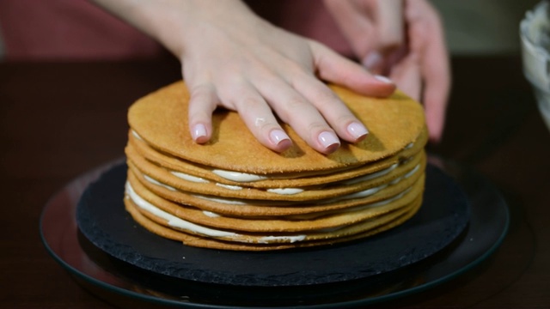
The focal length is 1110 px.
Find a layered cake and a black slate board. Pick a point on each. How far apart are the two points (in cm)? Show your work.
Layered cake: at (271, 179), depth ≈ 72.2 cm
Black slate board: at (272, 263), depth ≈ 72.5 cm
Difference across the image ≈ 5.5 cm
Depth difference = 72.5 - 72.2 = 0.3 cm
Straight-line distance = √(difference across the image² + depth difference²) = √(5.5² + 0.3²) = 5.5 cm
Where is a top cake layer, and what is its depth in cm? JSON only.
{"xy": [259, 159], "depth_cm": 72.6}
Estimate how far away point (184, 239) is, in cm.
75.3
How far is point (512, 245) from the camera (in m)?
0.794
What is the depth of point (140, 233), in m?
0.769
